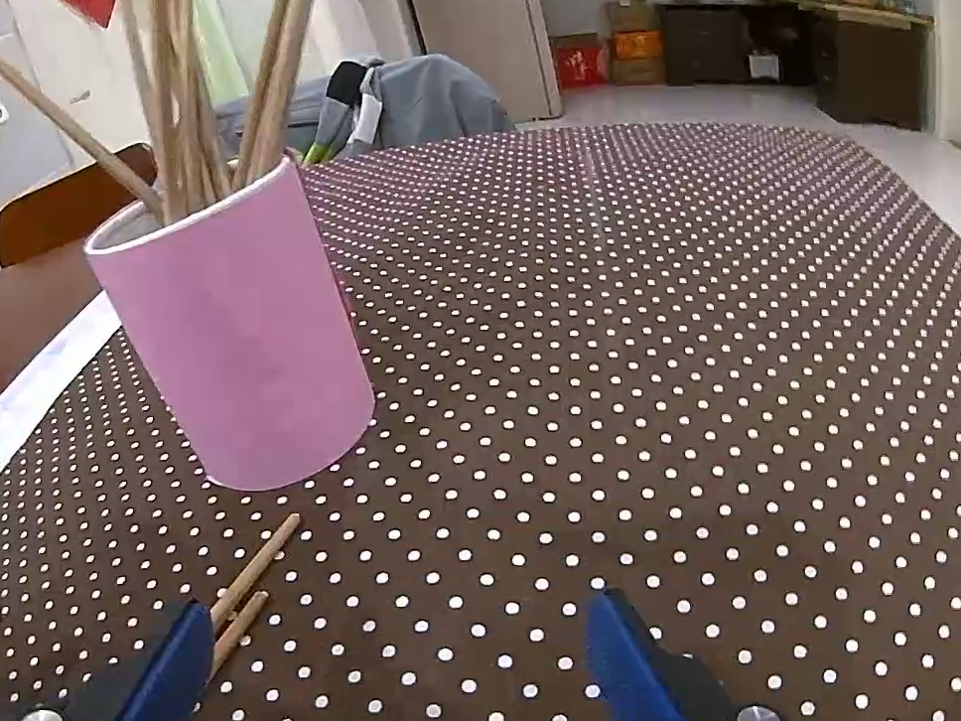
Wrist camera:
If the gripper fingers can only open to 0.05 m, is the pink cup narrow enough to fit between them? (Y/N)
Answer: N
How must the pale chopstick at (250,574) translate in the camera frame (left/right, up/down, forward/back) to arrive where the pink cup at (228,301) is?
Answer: 0.004 m to the left, 0.092 m up and 0.015 m back
